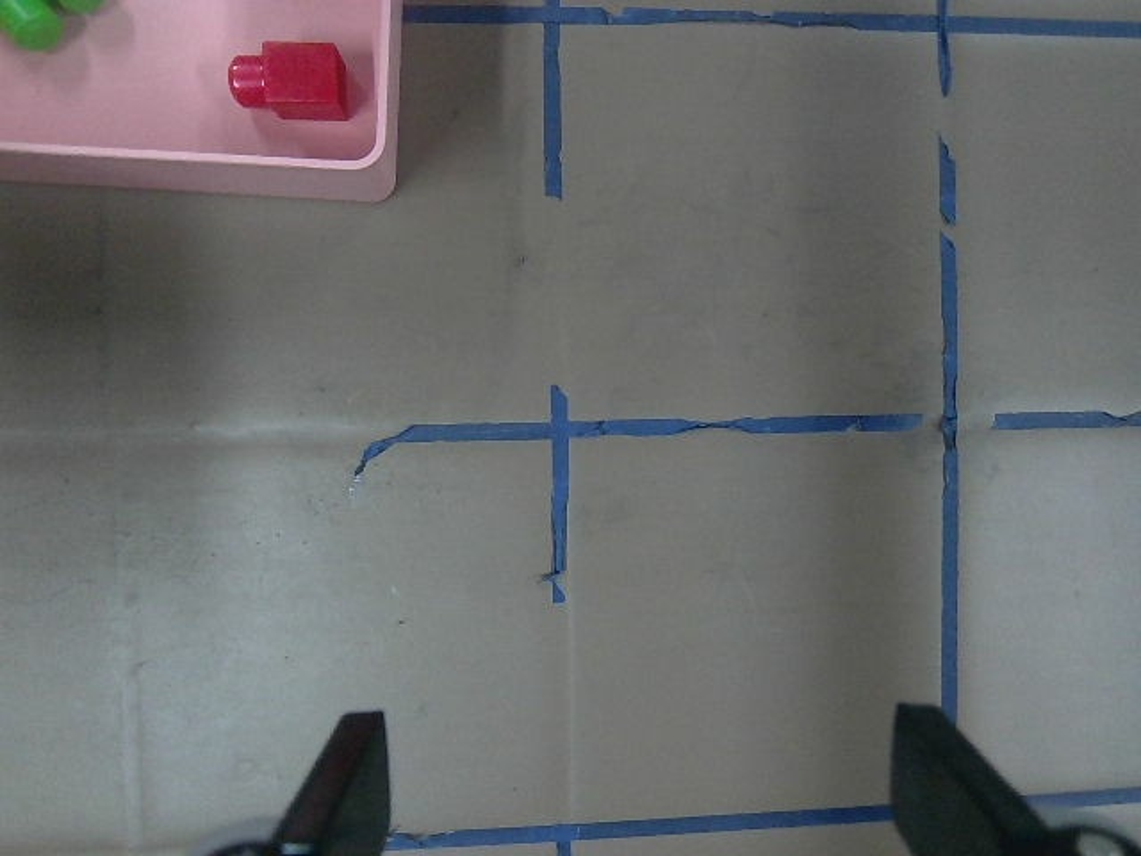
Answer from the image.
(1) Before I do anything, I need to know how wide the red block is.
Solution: 4.0 centimeters
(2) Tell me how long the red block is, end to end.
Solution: 6.1 centimeters
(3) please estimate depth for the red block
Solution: 43.7 centimeters
